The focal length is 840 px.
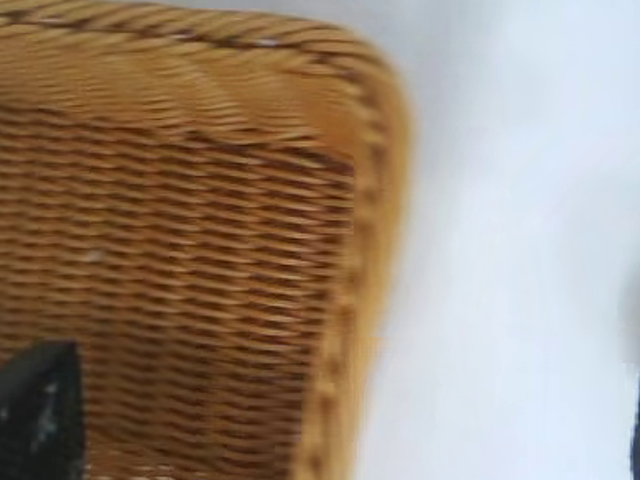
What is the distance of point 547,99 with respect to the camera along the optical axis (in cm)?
28.7

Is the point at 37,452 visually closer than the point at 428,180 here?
Yes

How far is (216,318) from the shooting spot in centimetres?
32.8

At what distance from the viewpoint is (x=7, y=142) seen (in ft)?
1.17

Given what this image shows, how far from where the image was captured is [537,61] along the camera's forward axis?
0.944ft

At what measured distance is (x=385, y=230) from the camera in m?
0.22

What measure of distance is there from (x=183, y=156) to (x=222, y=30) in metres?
0.10

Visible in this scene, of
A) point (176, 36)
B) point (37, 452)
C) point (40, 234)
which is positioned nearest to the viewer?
point (37, 452)

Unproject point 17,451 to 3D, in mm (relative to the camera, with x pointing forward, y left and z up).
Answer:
(103, 35, -25)

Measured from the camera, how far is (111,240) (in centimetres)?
34.3

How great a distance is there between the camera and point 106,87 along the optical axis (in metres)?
0.30

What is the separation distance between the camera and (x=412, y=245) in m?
0.30

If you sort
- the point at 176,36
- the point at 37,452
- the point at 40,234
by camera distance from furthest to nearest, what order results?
the point at 40,234 > the point at 176,36 > the point at 37,452

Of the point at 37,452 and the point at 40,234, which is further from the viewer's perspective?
the point at 40,234

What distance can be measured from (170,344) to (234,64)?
13.5 cm

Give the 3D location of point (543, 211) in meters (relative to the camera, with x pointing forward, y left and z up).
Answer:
(0.288, -0.077, 0.010)

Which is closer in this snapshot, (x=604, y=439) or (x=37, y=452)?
(x=37, y=452)

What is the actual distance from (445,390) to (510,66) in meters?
0.12

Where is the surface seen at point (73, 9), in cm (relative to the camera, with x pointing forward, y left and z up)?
(25.2, 7.3, 6.9)

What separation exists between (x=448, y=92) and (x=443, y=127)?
0.041 feet

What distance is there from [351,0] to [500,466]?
17.6cm

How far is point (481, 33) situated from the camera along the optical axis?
295 mm
